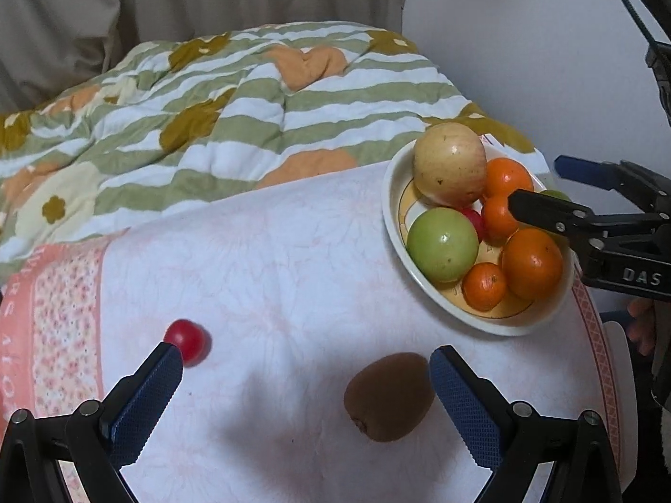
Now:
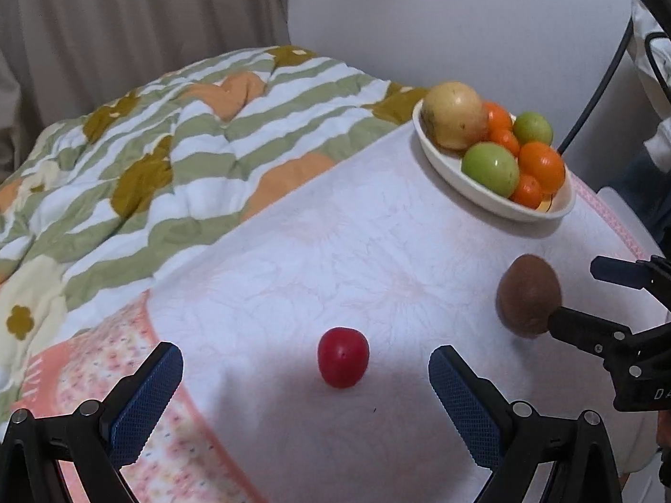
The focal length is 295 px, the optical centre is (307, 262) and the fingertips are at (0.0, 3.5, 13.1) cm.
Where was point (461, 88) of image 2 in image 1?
[455, 136]
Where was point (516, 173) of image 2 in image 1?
[463, 260]
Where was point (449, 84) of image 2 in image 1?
[446, 128]
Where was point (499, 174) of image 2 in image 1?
[435, 254]
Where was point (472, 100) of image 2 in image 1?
[464, 155]
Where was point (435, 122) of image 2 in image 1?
[415, 166]
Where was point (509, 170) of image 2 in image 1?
[450, 254]
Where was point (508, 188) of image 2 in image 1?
[442, 274]
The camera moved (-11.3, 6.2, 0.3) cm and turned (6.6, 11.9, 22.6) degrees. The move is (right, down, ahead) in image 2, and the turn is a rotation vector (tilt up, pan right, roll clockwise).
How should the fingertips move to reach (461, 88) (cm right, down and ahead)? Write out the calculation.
Same point in image 1: (455, 136)
Lens distortion: too large to triangulate
Depth ~ 21.8 cm
Right of the camera ~ 14.7 cm
Down from the camera ~ -16.7 cm
Offset = (right, down, depth) - fingertips = (14.7, -16.7, 21.8) - (0.0, 3.5, 13.1) = (14.7, -20.2, 8.7) cm
Between the fingers? no
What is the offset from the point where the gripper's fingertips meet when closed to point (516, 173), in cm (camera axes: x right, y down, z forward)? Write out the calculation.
Same point in image 1: (463, 260)
Lens distortion: too large to triangulate
Depth ~ 19.5 cm
Right of the camera ~ 17.8 cm
Down from the camera ~ -7.6 cm
Offset = (right, down, depth) - fingertips = (17.8, -7.6, 19.5) - (0.0, 3.5, 13.1) = (17.8, -11.1, 6.4) cm
Between the fingers? no
